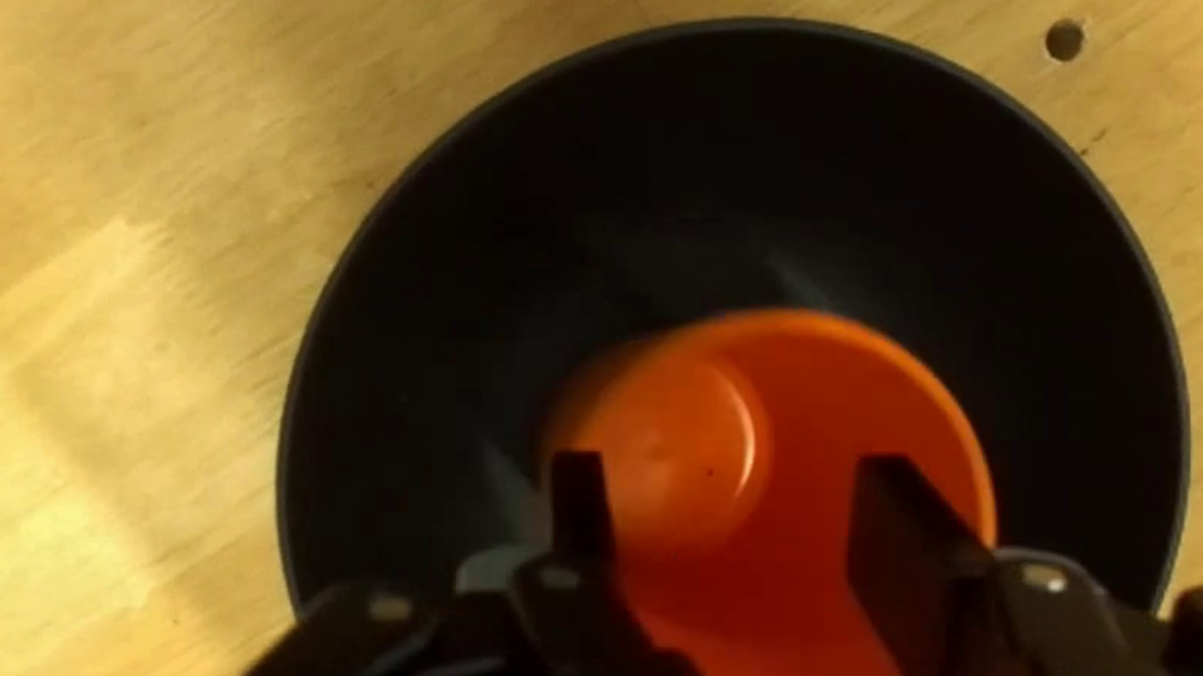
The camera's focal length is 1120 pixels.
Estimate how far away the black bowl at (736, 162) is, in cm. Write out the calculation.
Actual size ≈ 17.4 cm
Edges: (315, 311), (1167, 315)
Size in the image = √((1167 - 315)² + (315 - 311)²) = 852 px
Distance from the camera = focal length × actual size / size in the image = 1120 × 17.4 / 852 = 22.9 cm
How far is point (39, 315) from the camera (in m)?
0.265
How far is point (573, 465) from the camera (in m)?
0.161
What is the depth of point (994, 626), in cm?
11.9
